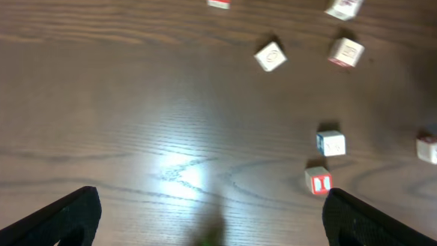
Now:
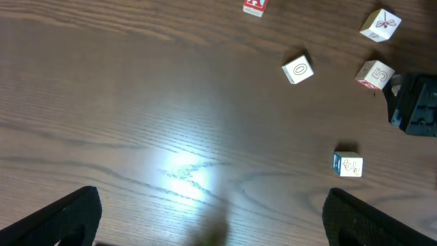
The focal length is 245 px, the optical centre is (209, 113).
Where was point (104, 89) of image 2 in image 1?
[80, 101]
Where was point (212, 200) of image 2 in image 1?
[204, 197]
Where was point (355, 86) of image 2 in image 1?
[328, 66]
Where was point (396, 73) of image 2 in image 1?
[365, 48]
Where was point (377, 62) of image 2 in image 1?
[345, 40]
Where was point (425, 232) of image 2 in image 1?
[411, 198]
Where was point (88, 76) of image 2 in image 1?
[62, 90]
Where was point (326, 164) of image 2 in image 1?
[310, 146]
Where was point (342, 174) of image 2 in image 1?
[326, 154]
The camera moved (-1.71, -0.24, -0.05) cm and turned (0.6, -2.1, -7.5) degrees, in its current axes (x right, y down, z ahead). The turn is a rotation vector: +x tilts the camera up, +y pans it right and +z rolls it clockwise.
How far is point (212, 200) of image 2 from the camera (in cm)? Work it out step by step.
Same point in image 1: (204, 197)
Lens distortion: small
Corrected for the turn = (204, 197) rotated by (-0.6, 2.1, 7.5) degrees = (202, 199)
Shift in x = 202 - 212 = -10 px
Pixels from centre = 202 - 209 = -7 px
Depth = (focal length · move right - pixels from centre · move ahead) / shift = (245 · (-1.71) - (-7) · (-0.05)) / (-10) = (-418.95 - 0.35) / (-10) = -419.3 / (-10) = 41.9 cm
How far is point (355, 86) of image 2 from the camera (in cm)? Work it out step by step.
Same point in image 1: (328, 66)
Lens distortion: small
Corrected for the turn = (328, 66) rotated by (-0.6, 2.1, 7.5) degrees = (344, 85)
Shift in x = 344 - 355 = -11 px
Pixels from centre = 344 - 209 = 135 px
Depth = (focal length · move right - pixels from centre · move ahead) / shift = (245 · (-1.71) - 135 · (-0.05)) / (-11) = (-418.95 - (-6.75)) / (-11) = -412.2 / (-11) = 37.5 cm
